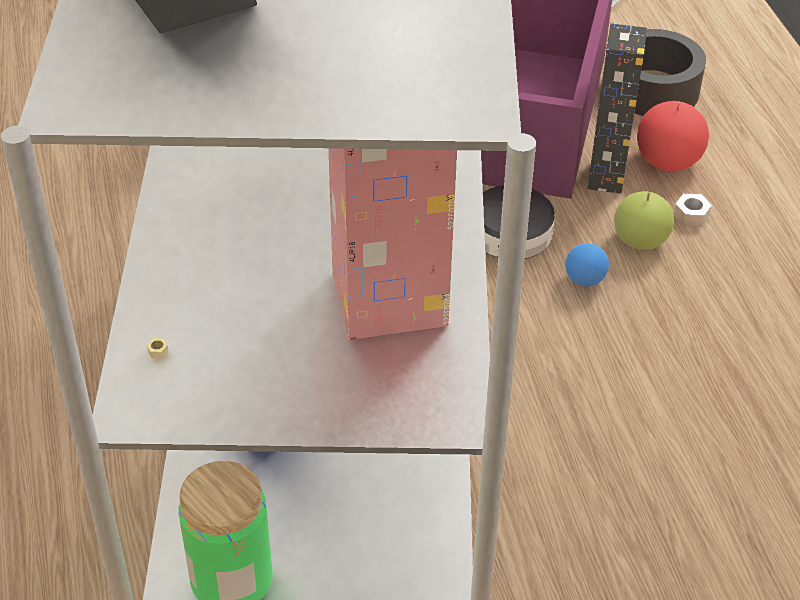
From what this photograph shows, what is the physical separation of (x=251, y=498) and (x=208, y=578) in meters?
0.083

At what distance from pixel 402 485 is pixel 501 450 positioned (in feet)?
1.056

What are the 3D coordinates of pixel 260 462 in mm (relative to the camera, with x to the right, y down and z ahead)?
(-123, 143, 1252)

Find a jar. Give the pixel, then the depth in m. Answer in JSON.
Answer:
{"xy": [225, 532], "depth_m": 1.067}

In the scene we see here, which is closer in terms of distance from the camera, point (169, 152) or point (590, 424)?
point (169, 152)

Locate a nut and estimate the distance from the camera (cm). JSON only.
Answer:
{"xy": [692, 210], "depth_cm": 147.7}

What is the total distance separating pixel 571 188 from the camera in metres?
1.503

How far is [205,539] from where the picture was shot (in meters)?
1.073

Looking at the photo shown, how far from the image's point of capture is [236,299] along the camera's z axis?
3.383 feet

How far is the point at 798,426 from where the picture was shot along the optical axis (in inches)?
51.00

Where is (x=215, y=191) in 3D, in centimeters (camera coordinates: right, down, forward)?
(-14.5, -8.5, 111.5)

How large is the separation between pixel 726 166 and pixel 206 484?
745 millimetres

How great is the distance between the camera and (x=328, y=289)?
3.410 ft

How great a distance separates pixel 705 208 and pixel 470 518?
18.32 inches

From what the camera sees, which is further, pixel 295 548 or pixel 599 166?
pixel 599 166

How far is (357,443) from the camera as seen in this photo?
938 mm

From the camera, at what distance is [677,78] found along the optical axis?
158.6 cm

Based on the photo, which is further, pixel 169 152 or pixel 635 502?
pixel 635 502

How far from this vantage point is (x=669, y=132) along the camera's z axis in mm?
1498
